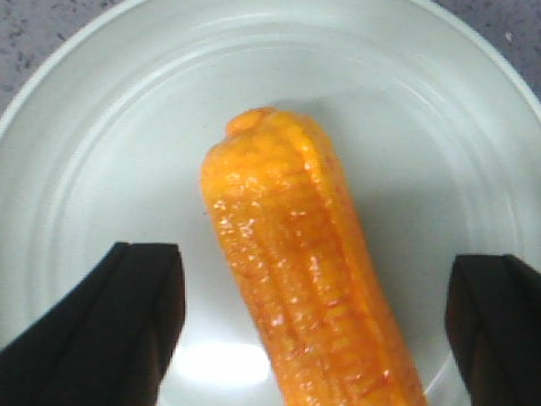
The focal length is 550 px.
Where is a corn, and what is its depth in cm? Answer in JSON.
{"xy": [312, 335], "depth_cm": 15.5}
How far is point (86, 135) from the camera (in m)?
0.197
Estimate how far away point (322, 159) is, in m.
0.166
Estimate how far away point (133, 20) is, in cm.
18.9
